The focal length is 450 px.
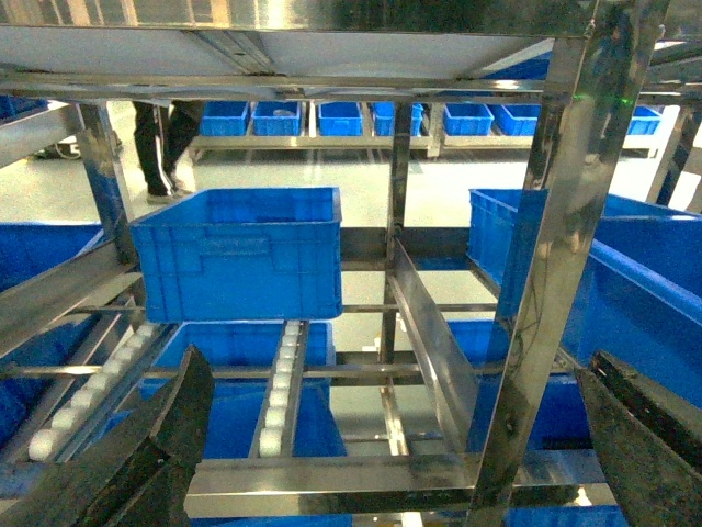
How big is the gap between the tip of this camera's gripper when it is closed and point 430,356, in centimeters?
58.0

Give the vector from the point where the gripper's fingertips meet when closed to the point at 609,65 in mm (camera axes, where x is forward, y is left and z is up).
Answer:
(130, -123, 132)

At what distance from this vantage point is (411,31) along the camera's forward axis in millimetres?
222

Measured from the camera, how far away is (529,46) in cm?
28.8

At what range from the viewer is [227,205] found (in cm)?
104.3

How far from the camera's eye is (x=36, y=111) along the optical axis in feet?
2.65

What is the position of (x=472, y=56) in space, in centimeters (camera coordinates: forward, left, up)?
(34.1, -8.8, 16.8)

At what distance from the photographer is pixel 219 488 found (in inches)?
16.41

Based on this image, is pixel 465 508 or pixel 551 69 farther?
pixel 465 508

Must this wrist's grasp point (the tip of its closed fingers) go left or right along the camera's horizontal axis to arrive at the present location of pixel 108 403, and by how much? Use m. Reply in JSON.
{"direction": "left", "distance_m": 0.322}

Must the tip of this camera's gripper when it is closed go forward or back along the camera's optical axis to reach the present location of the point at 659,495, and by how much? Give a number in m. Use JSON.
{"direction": "back", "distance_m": 0.026}

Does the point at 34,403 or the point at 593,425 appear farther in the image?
the point at 34,403

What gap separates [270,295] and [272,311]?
1.07 inches

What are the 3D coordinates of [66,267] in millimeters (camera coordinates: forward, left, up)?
(852, 559, 13)

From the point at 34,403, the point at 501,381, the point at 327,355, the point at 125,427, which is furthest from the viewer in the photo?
the point at 327,355

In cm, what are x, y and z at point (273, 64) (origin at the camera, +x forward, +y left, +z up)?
(37.8, 7.2, 17.9)

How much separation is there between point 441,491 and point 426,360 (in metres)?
0.27

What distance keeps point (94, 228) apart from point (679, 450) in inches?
49.32

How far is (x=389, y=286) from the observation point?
1.01 meters

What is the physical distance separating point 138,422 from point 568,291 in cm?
28.8

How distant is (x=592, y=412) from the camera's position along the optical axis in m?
0.10

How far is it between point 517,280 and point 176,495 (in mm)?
269

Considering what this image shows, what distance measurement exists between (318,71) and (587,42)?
27.6cm

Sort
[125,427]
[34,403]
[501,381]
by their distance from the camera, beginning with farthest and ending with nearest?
[34,403] → [501,381] → [125,427]

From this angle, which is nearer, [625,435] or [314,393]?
[625,435]

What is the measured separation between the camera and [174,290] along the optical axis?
68.7 cm

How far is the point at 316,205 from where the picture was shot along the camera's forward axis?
105.5 cm
